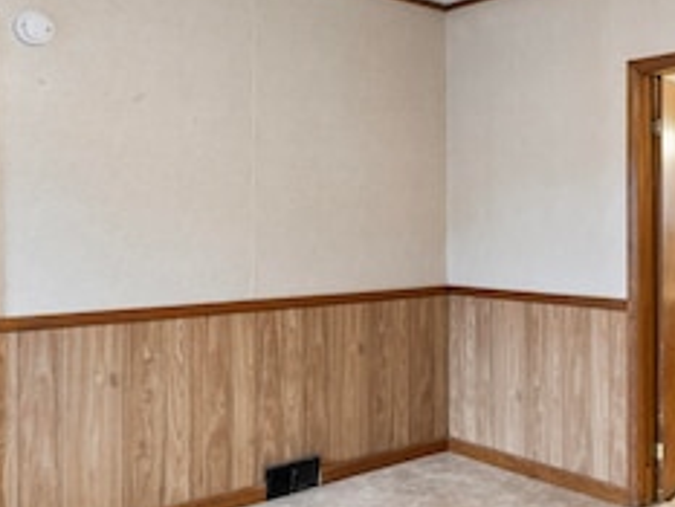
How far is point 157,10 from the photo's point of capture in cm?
378

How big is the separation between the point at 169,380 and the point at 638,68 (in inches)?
102

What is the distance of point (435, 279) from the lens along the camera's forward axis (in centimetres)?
467

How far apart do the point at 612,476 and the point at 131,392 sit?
2.22 meters

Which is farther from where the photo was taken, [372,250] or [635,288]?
[372,250]

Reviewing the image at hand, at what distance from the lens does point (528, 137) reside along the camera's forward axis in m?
4.12

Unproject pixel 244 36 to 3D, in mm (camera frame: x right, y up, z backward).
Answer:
(-398, 1050, -3995)

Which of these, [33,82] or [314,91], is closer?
[33,82]

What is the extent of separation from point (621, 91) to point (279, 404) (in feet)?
7.48

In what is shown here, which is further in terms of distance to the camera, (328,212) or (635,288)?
(328,212)

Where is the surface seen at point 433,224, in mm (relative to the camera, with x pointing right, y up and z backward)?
(589, 173, -4654)

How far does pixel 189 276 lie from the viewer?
389 centimetres

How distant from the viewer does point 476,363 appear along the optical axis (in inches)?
177

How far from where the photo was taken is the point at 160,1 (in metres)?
3.78

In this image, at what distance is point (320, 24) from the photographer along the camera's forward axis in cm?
422

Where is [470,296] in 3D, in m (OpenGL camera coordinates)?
(0.79, -0.25, -4.52)

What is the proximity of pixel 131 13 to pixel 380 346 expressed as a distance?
2038 mm

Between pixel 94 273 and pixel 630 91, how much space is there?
2504mm

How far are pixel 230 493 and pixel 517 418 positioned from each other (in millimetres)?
1471

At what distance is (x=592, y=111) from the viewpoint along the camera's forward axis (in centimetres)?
375

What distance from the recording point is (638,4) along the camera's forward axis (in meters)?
3.49
